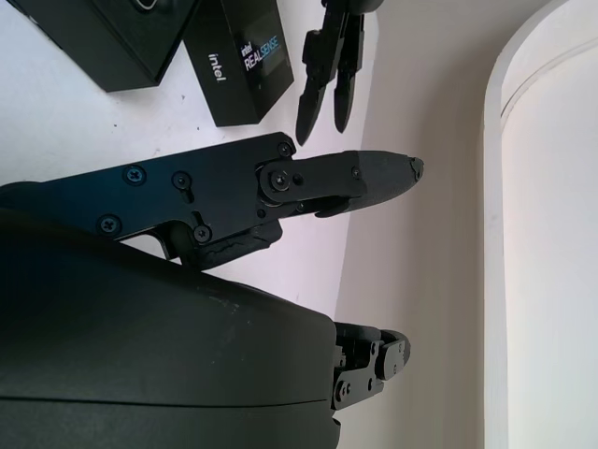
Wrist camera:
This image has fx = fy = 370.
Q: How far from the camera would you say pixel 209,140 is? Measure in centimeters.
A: Pixel 209,140 is at a depth of 29.5 cm.
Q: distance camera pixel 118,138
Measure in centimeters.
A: The picture puts pixel 118,138 at a depth of 20.9 cm.
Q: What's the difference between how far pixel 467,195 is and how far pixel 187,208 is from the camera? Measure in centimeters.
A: The depth of pixel 467,195 minus the depth of pixel 187,208 comes out to 49.8 cm.
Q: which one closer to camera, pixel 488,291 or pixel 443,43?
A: When pixel 488,291 and pixel 443,43 are compared by distance to the camera, the closer is pixel 488,291.
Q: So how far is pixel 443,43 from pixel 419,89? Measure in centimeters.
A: Pixel 419,89 lies at a distance from pixel 443,43 of about 11.3 cm.
